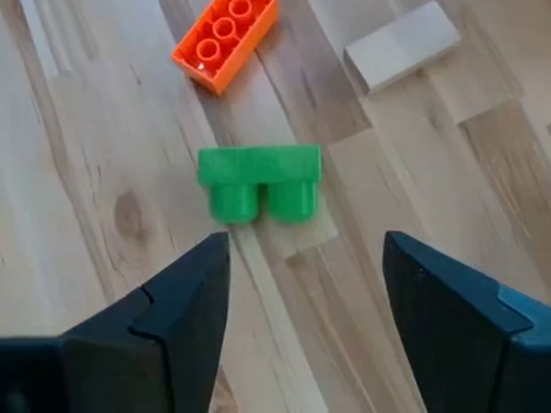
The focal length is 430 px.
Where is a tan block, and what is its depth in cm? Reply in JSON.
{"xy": [402, 45], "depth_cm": 24.5}
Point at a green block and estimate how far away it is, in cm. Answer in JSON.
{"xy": [260, 182], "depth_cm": 21.9}
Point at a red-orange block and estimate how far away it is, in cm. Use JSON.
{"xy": [225, 32], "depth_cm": 25.8}
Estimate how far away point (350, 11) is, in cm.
27.1
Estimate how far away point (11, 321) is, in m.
0.25
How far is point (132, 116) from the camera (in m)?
0.27
